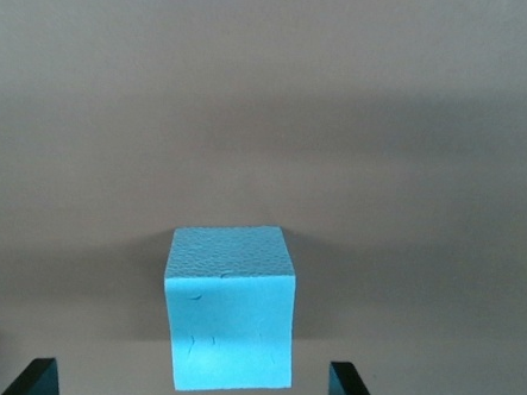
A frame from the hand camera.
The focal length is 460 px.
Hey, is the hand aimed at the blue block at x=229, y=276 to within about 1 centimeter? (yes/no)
no

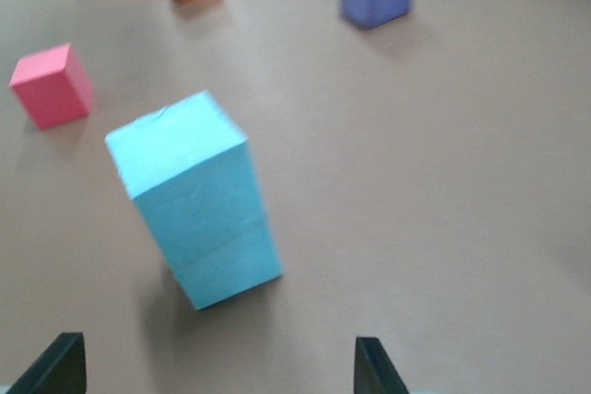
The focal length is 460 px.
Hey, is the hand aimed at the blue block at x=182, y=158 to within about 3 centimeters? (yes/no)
no

